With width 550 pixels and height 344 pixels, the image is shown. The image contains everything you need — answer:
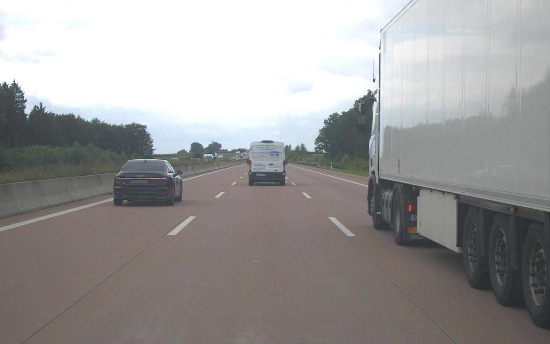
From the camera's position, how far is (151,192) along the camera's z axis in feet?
90.1

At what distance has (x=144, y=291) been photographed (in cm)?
1106

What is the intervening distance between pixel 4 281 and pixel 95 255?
308 centimetres

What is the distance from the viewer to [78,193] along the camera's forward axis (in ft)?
107

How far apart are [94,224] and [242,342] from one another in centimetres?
1439

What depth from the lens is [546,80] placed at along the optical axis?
27.3ft

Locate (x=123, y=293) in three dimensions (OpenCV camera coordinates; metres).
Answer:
(-1.67, 1.39, 10.96)

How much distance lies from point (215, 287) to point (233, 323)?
2.50m

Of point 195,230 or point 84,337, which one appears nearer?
point 84,337

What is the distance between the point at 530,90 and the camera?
8817 millimetres

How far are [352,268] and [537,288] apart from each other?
4.58 m

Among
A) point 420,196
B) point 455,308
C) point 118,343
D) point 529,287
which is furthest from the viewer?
point 420,196

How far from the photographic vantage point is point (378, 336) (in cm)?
850

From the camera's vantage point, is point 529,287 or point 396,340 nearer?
point 396,340

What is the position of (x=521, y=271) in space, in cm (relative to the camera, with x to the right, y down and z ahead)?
(239, 98, 946)

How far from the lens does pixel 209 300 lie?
10452 mm

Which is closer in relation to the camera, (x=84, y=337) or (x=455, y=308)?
(x=84, y=337)

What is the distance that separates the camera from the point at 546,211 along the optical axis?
326 inches

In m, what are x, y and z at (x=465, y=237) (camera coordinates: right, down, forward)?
(2.38, 0.85, 12.18)

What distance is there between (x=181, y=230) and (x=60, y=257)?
568cm

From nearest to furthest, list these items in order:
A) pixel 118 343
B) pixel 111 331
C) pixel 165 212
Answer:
pixel 118 343 < pixel 111 331 < pixel 165 212

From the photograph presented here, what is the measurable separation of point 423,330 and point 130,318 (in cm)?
273

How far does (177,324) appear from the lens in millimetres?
8922
